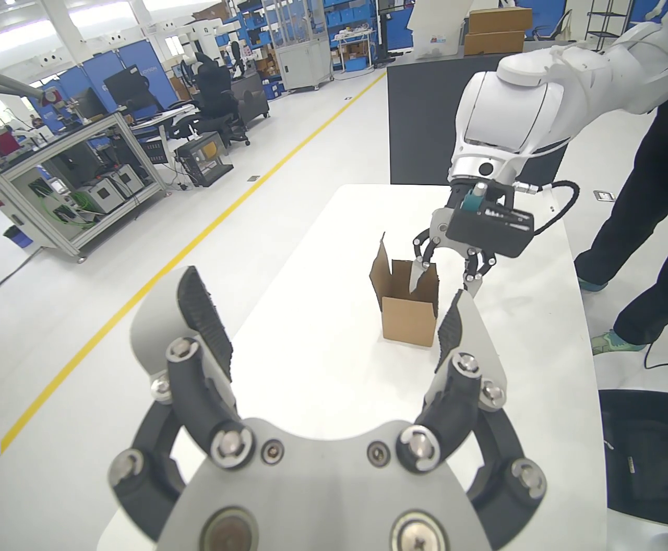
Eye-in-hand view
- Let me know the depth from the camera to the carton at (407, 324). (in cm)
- 39.1cm.
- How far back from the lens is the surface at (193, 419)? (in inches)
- 2.6in.
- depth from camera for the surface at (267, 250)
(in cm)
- 180.8cm.
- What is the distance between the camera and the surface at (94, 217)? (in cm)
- 233.0cm.
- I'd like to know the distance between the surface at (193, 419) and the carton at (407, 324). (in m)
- 0.365m.
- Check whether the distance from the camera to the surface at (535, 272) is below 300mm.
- No.
